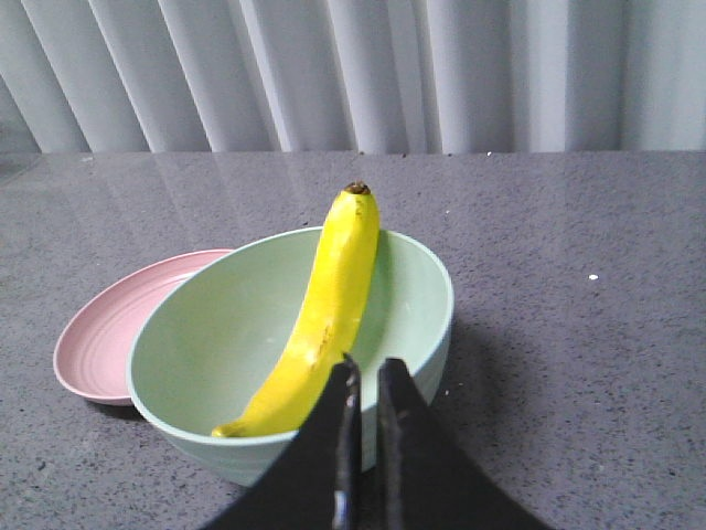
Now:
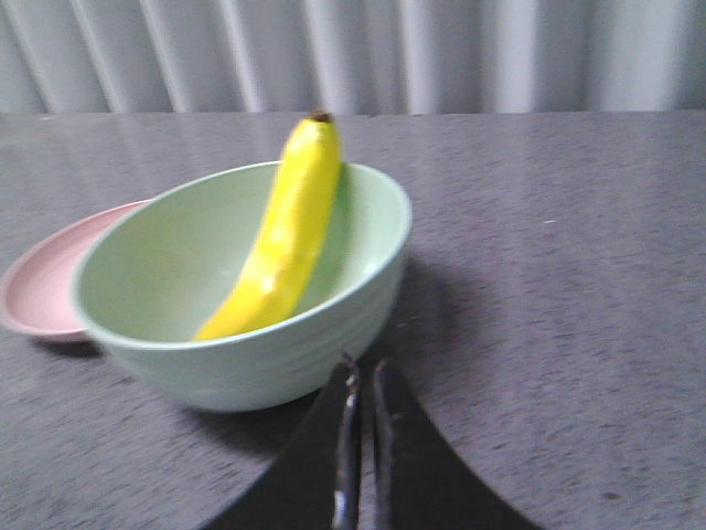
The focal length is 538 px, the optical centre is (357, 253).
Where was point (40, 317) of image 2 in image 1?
[94, 379]
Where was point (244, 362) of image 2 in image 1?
hidden
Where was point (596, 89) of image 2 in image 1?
[634, 128]
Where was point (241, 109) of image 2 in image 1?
[274, 148]
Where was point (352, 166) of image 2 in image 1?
[391, 233]
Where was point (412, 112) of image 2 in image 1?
[444, 150]
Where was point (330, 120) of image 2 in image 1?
[367, 192]
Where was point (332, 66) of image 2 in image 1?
[364, 108]
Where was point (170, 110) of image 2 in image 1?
[205, 150]
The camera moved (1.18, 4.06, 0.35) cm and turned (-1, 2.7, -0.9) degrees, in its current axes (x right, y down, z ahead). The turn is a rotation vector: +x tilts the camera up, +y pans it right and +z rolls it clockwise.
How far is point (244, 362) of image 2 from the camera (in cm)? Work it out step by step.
In image 1: hidden, so can't triangulate
Depth by eye ≈ 24.7 cm
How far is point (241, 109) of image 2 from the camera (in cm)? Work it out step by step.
In image 1: (274, 148)
Lens distortion: small
Corrected for the turn = (274, 148) rotated by (1, -2.7, 0.9) degrees = (249, 136)
Parallax in y = 136 - 109 = 27 px
Pixels from centre = 136 - 253 = -117 px
Depth = (focal length · move down - pixels from centre · move ahead) / parallax = (538 · 4.06 - (-117) · 0.35) / 27 = (2184.28 - (-40.95)) / 27 = 2225.23 / 27 = 82.4 cm
